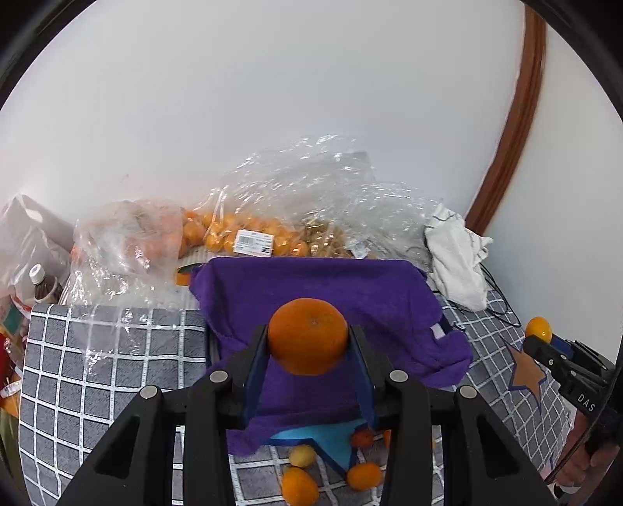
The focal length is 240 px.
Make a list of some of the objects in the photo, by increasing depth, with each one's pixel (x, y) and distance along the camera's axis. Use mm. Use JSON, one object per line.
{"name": "clear plastic bag", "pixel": [125, 253], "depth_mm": 239}
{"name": "purple towel", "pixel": [396, 309], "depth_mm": 349}
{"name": "white cloth", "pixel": [457, 252], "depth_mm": 393}
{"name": "clear plastic bag", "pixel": [297, 194], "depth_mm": 399}

